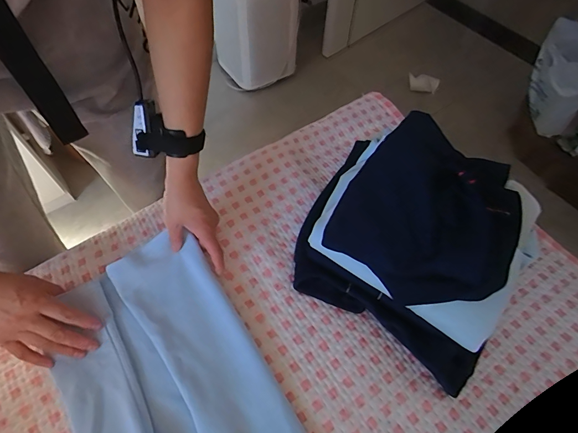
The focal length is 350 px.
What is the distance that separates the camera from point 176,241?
1.619 ft

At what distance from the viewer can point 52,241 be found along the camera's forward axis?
1.917ft

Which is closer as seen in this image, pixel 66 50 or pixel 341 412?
pixel 66 50

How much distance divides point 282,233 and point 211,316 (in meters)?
0.169

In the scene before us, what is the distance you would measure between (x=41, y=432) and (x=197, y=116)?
41.3cm

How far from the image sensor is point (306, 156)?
662 millimetres

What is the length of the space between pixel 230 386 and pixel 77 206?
963 millimetres

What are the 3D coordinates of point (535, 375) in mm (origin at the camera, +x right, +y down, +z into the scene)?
(334, 216, 476)

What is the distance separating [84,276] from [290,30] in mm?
1216

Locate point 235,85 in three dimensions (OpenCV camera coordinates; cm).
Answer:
(-22.8, -55.2, 148.5)

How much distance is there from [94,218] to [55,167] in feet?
0.809

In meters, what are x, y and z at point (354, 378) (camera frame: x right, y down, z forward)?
(0.084, 0.210, 0.455)

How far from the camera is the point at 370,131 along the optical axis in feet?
2.326

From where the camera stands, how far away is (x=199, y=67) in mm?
391

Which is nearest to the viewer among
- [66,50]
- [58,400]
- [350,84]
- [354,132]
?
[66,50]

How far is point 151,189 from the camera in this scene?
0.602 metres

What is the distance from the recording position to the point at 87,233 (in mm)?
1117

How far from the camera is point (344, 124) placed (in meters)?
0.713

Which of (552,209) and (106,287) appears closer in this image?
(106,287)

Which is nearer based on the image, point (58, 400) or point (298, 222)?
point (58, 400)

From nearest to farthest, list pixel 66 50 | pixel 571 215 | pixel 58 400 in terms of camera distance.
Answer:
pixel 66 50 < pixel 58 400 < pixel 571 215

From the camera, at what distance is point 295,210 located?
584mm

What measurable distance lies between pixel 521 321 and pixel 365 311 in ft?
0.776
